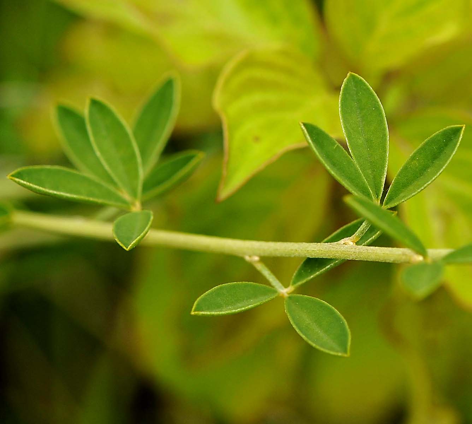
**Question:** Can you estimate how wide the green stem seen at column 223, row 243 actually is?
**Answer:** About 0.2 cm.

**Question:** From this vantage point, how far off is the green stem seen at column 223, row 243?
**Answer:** About 12.6 cm.

